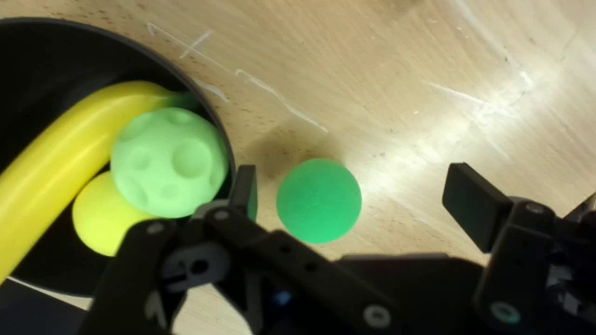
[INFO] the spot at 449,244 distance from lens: 11.9 in
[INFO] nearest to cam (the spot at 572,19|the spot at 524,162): The spot at 572,19
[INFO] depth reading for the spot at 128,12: 8.8 in
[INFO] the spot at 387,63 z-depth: 9.5 in
